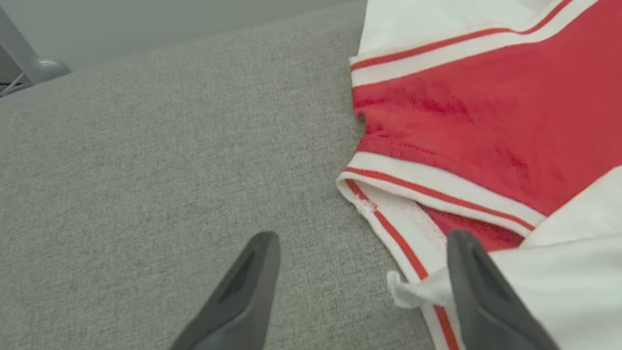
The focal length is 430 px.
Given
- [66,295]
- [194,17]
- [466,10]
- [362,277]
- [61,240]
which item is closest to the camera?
[362,277]

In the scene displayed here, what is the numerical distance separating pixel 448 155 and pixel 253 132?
10.0 cm

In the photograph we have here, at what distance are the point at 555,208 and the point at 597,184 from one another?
0.057 feet

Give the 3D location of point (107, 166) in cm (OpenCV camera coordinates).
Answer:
(-10.5, -0.4, 23.1)

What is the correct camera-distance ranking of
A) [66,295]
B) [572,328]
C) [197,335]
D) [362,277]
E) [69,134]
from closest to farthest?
1. [197,335]
2. [572,328]
3. [362,277]
4. [66,295]
5. [69,134]

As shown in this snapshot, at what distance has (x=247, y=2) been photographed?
0.534 m

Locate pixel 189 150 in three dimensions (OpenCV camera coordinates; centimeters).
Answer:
(-6.2, -1.2, 22.7)

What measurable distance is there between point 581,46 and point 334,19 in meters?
0.153

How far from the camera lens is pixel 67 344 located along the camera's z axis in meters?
0.170

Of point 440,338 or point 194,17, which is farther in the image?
point 194,17

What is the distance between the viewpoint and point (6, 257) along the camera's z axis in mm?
206

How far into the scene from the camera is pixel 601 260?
13.1cm

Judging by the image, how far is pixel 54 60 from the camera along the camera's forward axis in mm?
554

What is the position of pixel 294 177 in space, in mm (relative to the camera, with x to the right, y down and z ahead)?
(-7, 1, 201)

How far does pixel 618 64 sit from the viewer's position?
205 mm

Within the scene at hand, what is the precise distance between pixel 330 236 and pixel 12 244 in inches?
6.09

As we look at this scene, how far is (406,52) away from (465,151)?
0.207 feet

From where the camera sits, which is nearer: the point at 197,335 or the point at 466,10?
the point at 197,335

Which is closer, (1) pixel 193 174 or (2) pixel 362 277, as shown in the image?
(2) pixel 362 277

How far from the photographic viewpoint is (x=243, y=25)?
55.2cm

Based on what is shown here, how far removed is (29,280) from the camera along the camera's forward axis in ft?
0.635

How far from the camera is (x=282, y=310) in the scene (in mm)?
160

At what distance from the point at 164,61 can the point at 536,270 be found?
0.861 feet
